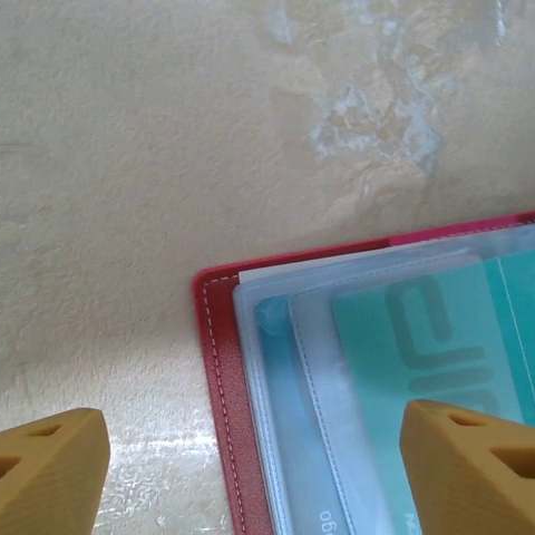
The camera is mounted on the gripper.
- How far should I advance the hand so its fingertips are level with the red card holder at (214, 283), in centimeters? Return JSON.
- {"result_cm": 3.7}
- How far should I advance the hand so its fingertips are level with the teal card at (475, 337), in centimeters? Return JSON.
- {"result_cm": 3.2}
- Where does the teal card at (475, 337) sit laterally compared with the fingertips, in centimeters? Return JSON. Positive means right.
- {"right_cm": 6.4}
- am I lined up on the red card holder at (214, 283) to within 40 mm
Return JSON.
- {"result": true}
